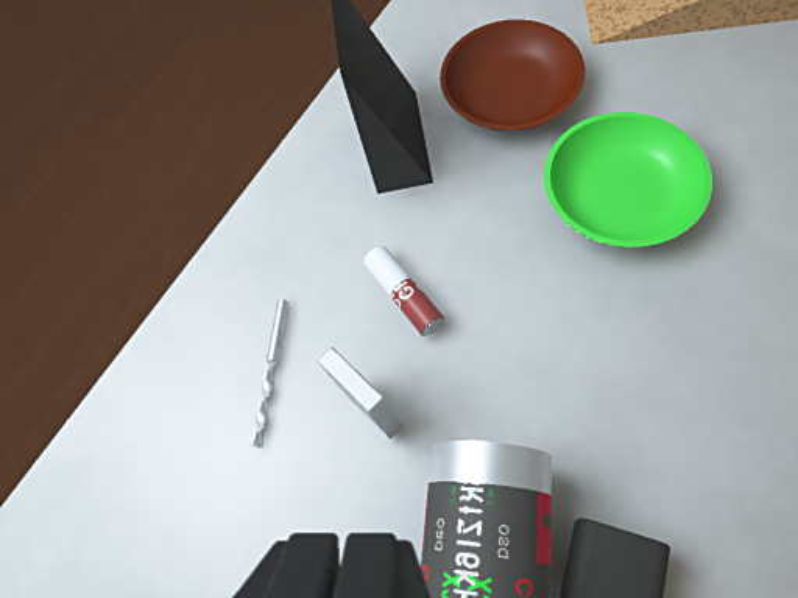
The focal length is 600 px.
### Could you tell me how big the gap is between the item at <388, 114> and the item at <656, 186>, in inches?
2.4

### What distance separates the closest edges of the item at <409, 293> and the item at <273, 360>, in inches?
1.7

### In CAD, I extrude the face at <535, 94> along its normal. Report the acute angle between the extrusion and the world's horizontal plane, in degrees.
90

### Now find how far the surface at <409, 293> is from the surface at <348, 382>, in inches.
2.8

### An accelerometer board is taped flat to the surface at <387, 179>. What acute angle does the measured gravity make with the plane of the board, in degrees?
0

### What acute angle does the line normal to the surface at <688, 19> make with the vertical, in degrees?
90

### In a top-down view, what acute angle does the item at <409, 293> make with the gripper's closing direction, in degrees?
55

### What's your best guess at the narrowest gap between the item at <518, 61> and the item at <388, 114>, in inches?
0.7

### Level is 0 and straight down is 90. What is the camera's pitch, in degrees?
65

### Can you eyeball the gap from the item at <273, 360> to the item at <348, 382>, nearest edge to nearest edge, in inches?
1.4

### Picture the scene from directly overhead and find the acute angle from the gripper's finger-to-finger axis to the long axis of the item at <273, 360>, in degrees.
84

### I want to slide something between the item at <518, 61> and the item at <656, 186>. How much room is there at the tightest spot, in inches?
0.4

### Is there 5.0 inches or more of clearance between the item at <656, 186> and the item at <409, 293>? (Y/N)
N.

